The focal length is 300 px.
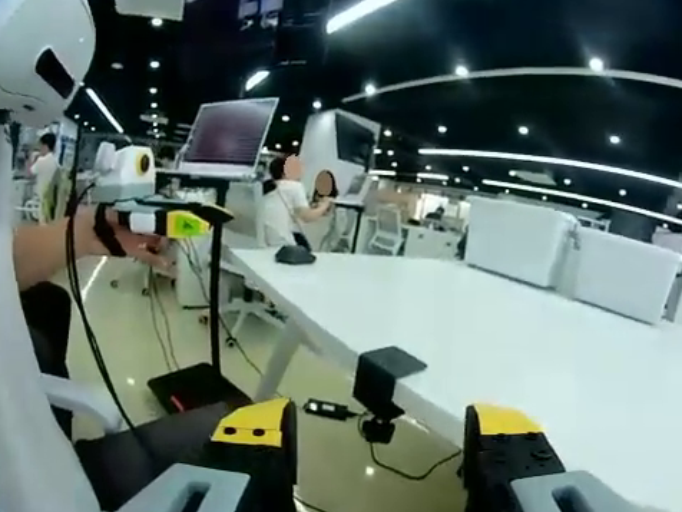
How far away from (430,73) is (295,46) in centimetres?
328.2

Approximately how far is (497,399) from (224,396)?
1084 mm

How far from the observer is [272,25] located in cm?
67.8

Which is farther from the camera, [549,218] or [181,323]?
[181,323]

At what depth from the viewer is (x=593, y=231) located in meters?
0.72

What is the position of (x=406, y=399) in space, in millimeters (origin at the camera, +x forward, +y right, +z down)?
(236, 53, 125)

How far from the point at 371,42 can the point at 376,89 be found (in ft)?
3.51

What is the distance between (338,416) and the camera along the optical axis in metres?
1.14

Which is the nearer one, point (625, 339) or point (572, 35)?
point (625, 339)

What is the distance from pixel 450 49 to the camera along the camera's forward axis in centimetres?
261.2

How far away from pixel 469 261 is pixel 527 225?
0.29 m

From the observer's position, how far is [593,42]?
1470 millimetres

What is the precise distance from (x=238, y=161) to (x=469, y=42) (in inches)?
117.22

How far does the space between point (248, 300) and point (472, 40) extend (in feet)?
10.44

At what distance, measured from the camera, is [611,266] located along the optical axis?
0.67m

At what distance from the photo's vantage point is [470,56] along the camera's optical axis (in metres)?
2.60

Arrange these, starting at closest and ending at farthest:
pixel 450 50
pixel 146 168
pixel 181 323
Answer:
pixel 146 168
pixel 181 323
pixel 450 50

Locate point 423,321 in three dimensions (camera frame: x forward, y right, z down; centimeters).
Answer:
(42.9, 12.1, 9.8)

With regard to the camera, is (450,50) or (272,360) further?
(450,50)

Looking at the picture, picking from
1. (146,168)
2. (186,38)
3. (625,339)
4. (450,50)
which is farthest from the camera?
(450,50)

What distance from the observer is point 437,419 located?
208 millimetres

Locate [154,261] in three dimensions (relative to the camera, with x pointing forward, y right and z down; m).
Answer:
(0.374, -0.271, 0.007)

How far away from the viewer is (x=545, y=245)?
86.8cm
